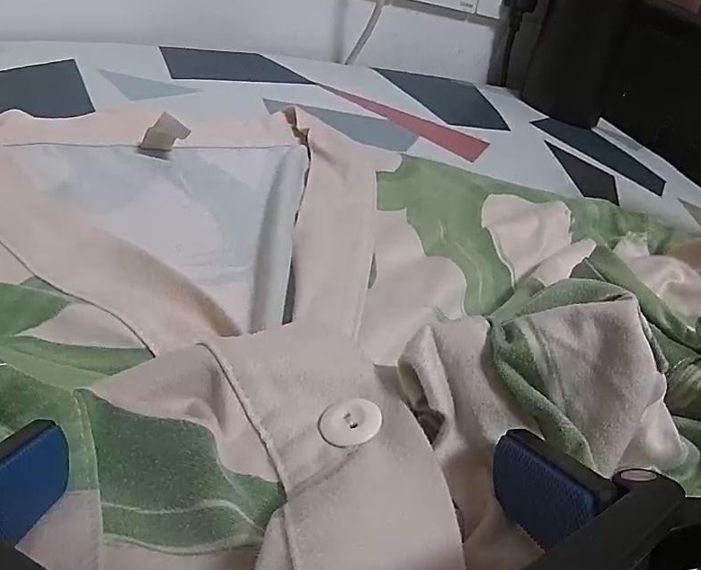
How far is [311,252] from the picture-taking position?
0.834ft

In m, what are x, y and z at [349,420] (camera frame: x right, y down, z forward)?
(0.000, 0.031, 0.151)

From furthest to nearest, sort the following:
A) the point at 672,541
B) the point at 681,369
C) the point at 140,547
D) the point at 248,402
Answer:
the point at 681,369 > the point at 248,402 > the point at 140,547 > the point at 672,541

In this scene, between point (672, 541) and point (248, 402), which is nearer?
point (672, 541)

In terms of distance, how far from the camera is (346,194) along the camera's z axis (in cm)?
31.1

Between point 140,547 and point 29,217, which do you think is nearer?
point 140,547

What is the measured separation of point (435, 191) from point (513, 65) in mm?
336

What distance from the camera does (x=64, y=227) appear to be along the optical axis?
0.230 m

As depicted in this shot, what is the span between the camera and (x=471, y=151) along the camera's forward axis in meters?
0.428

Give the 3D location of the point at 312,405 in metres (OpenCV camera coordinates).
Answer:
(-0.009, 0.029, 0.156)

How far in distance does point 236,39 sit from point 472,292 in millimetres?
335

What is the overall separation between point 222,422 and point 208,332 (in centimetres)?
4.9

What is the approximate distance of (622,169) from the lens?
1.646ft

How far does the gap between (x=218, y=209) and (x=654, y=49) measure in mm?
509

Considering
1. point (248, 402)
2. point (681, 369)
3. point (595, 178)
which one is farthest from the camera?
point (595, 178)

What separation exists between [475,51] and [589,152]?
6.29 inches

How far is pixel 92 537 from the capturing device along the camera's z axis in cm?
12.5

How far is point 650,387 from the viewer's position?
0.476 feet

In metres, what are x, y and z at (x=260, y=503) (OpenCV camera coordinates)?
(-0.019, 0.047, 0.138)

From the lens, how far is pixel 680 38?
0.554m

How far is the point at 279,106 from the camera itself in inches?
16.09

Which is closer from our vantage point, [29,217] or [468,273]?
[29,217]

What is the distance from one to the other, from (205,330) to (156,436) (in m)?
0.055
